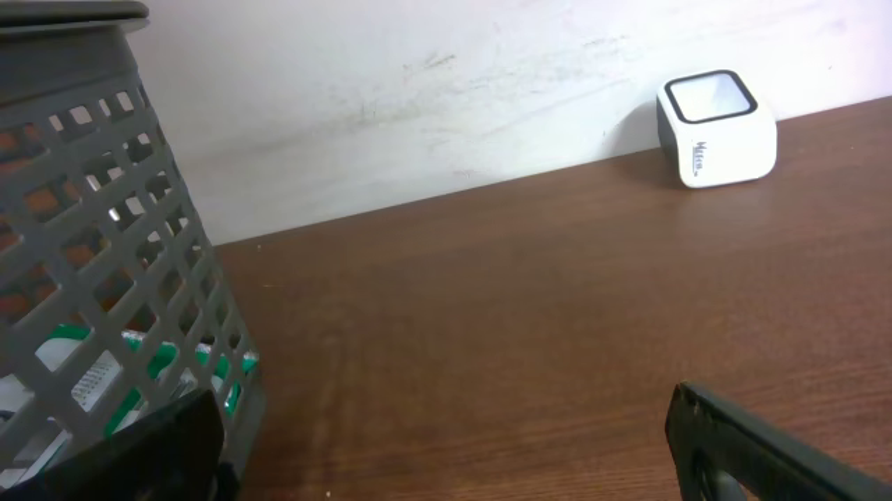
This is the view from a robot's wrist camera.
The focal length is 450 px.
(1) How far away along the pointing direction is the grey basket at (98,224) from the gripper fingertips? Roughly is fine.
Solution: 0.12 m
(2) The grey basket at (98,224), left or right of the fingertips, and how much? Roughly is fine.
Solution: 0.16 m left
